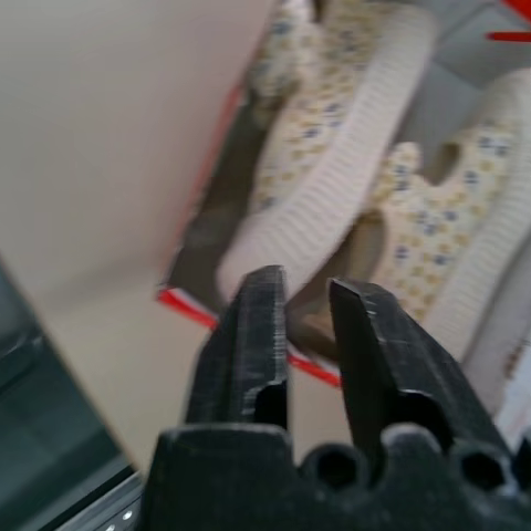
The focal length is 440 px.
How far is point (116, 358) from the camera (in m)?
0.202
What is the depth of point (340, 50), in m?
0.175
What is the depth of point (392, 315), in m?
0.079
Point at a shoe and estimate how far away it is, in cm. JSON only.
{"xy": [330, 138], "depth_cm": 16.7}
